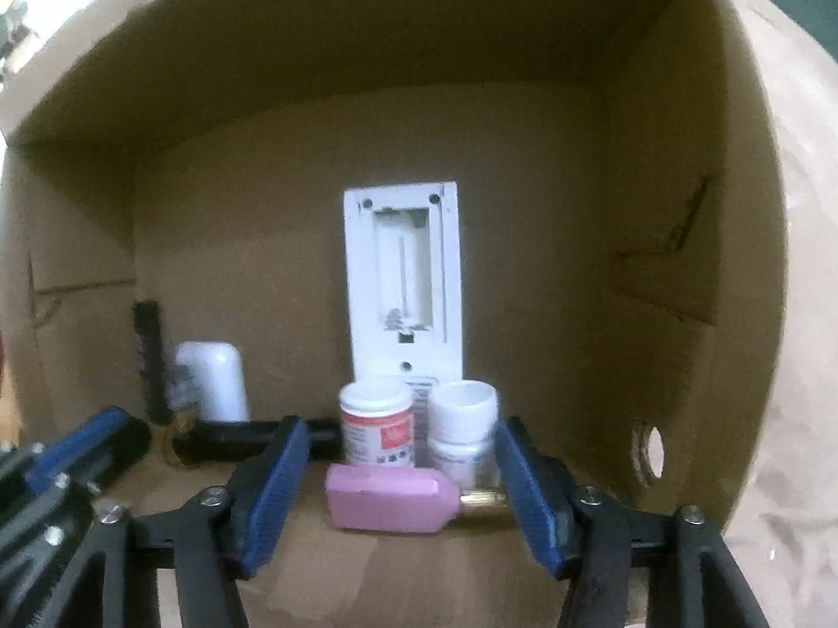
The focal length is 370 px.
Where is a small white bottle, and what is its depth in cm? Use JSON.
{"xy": [463, 411], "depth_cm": 10.8}
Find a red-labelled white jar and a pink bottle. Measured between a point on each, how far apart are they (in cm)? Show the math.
Red-labelled white jar: at (376, 408), depth ≈ 11.6 cm
Pink bottle: at (416, 500), depth ≈ 10.6 cm
Offset in the image plane ≈ 3.0 cm
Depth offset = 11.6 − 10.6 = 1.0 cm
Straight-line distance = √(offset in the image plane² + depth offset²) = √(3.0² + 1.0²) = 3.2 cm
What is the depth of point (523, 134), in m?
0.127
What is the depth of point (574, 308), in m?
0.136
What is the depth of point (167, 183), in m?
0.165
